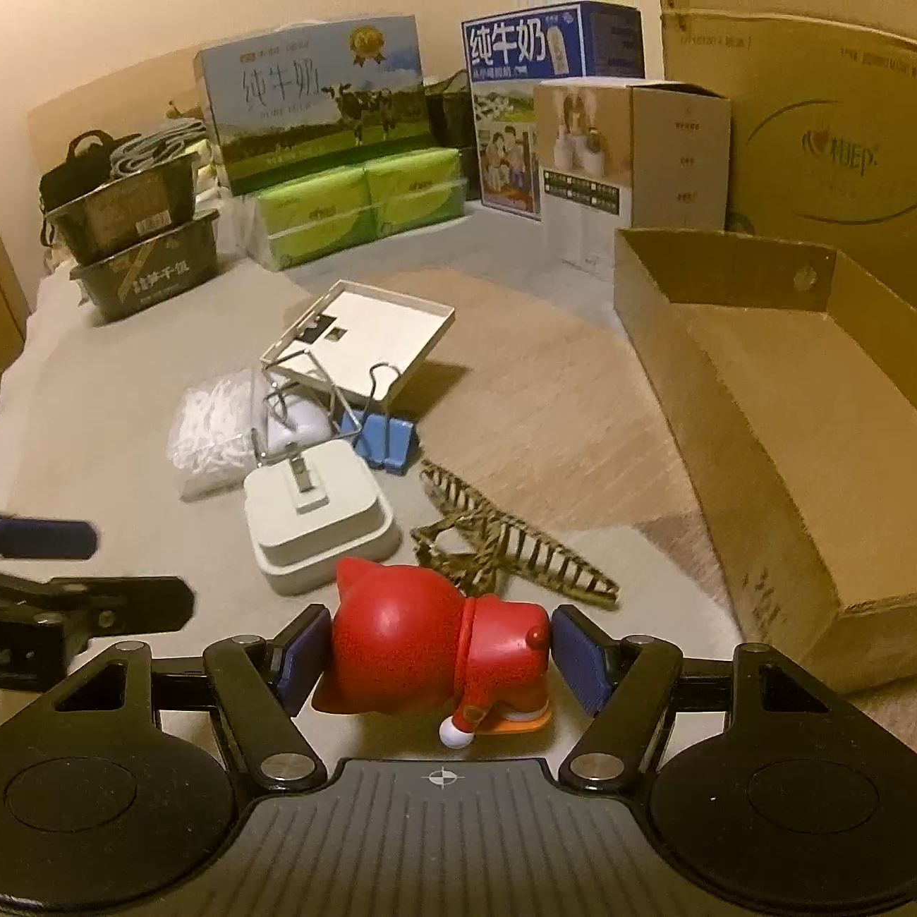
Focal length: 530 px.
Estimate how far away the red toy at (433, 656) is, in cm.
12.8
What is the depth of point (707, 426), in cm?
21.2
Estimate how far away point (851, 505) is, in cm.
21.6
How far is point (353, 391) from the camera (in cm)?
27.7
